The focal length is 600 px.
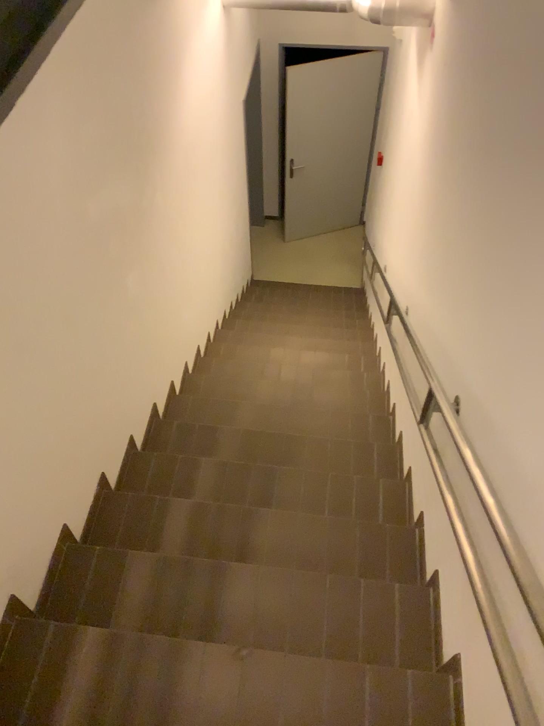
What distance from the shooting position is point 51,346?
170cm

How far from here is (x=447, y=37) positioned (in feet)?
8.22

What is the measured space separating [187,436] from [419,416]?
3.55 ft

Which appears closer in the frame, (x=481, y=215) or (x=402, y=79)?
(x=481, y=215)

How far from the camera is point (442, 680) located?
59.9 inches

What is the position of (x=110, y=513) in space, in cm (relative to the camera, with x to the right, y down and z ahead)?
(-57, 56, 213)

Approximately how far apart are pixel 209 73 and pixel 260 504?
2.53 m

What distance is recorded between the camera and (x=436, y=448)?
186 cm

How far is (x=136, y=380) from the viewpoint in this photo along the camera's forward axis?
2539 mm

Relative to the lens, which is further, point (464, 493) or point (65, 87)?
point (65, 87)

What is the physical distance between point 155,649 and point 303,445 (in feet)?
4.44

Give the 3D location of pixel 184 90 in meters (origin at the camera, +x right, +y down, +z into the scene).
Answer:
(-0.42, -1.29, 2.93)

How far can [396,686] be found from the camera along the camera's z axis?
59.3 inches

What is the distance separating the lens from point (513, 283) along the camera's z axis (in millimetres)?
1392

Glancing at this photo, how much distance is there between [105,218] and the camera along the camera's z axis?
203 centimetres

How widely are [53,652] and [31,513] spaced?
36 centimetres

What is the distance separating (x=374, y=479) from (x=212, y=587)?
0.97 metres

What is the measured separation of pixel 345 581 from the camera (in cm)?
189

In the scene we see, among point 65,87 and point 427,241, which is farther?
point 427,241

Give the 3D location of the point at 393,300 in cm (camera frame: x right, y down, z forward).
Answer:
(67, -30, 329)

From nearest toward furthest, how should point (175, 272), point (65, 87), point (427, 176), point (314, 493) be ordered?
point (65, 87)
point (314, 493)
point (427, 176)
point (175, 272)

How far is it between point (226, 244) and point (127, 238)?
7.94 ft

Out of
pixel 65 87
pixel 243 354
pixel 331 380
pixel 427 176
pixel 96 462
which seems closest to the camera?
pixel 65 87
